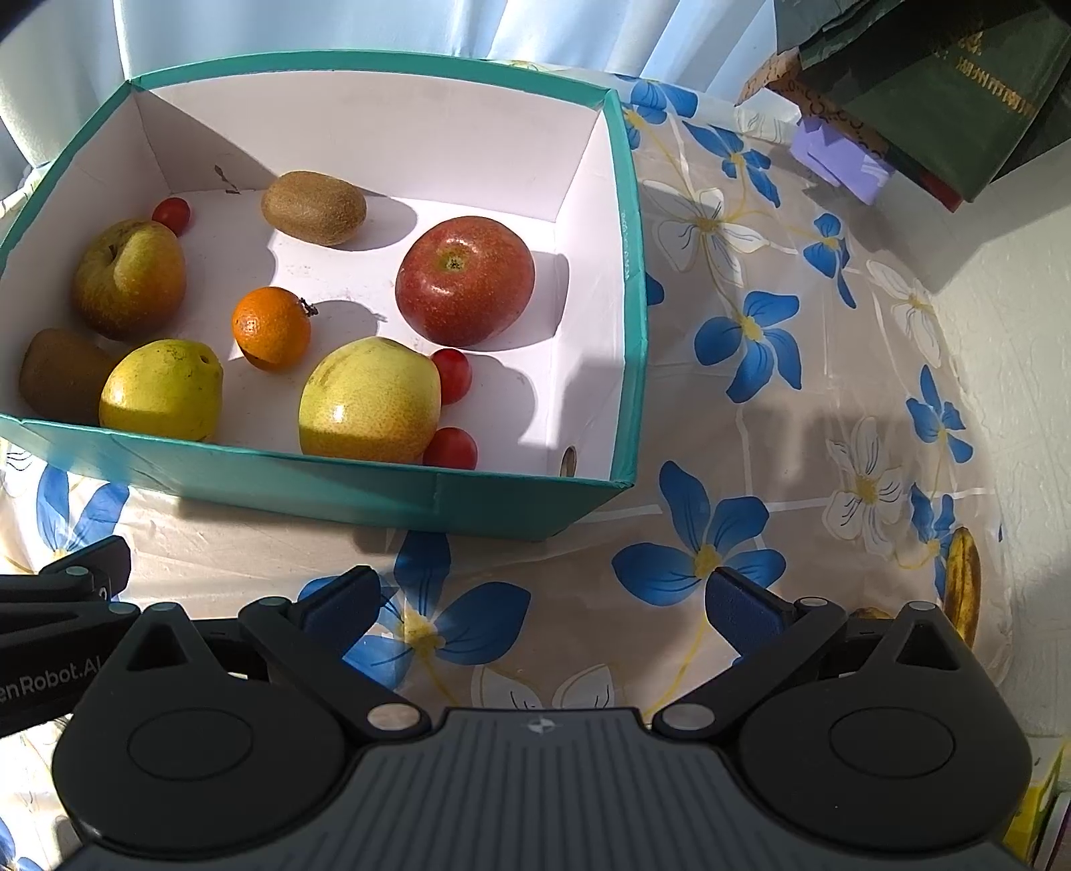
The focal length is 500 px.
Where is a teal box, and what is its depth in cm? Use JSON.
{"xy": [440, 137], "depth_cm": 22.9}
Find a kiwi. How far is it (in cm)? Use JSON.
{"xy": [310, 207], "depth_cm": 22.2}
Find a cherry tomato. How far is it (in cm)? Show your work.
Position in the image: (455, 370)
Endpoints: (447, 348), (459, 399)
Size in pixels = √((459 − 447)² + (399 − 348)²) = 52 px
Real size ≈ 2.5 cm
Depth = focal length × real size ÷ size in pixels = 500 × 2.5 ÷ 52 = 24.0 cm
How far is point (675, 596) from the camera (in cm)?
23.9
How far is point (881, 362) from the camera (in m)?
0.336
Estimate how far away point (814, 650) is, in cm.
6.3
